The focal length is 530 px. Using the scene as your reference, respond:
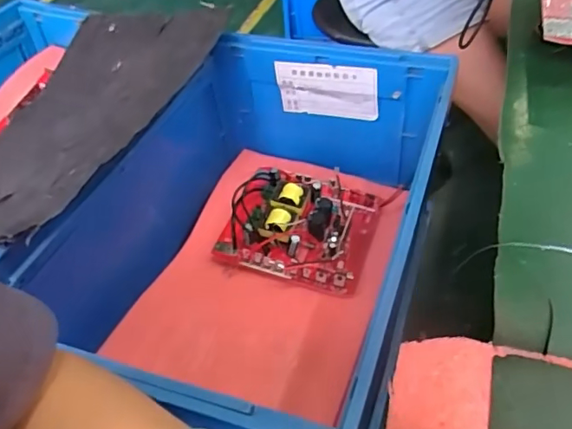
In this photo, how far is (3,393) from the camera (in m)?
0.265

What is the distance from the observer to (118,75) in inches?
28.64

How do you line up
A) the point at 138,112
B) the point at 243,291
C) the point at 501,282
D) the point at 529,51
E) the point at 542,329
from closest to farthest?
1. the point at 542,329
2. the point at 501,282
3. the point at 529,51
4. the point at 138,112
5. the point at 243,291

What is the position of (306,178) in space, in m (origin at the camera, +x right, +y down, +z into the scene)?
(0.030, -0.053, 0.766)

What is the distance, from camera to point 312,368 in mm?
590

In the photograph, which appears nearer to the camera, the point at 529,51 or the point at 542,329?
the point at 542,329

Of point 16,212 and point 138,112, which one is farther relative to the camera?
point 138,112

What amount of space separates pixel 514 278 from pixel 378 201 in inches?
17.76

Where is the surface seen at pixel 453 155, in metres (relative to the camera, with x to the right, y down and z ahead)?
(0.490, -0.172, 1.531)

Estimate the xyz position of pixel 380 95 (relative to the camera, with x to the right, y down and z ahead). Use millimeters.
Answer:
(132, -166, 739)

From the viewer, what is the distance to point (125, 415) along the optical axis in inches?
11.03

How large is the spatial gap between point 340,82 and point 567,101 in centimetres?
34.9

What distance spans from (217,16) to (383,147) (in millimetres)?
299

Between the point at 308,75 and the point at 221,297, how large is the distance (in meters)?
0.334

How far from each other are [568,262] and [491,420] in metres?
0.127

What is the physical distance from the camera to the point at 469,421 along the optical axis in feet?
0.798

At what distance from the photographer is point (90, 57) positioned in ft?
2.584

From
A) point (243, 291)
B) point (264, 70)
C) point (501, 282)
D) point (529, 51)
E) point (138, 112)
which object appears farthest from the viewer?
point (264, 70)

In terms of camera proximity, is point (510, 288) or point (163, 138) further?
point (163, 138)

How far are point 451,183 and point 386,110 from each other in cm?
86.7

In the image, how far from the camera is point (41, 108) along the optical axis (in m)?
0.732

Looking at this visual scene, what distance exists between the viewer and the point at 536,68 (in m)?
0.477

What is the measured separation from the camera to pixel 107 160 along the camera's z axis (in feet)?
1.768
